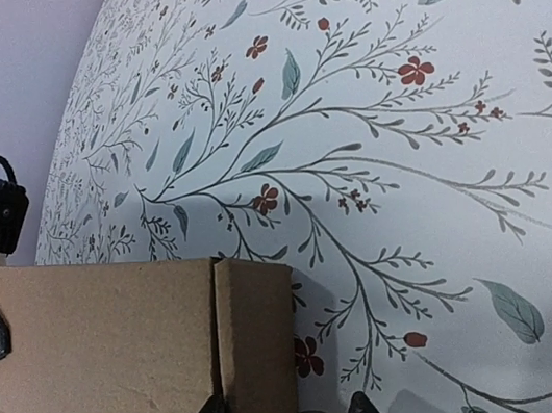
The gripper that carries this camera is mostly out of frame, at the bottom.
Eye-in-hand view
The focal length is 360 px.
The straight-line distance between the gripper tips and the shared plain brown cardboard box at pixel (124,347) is 61 mm.
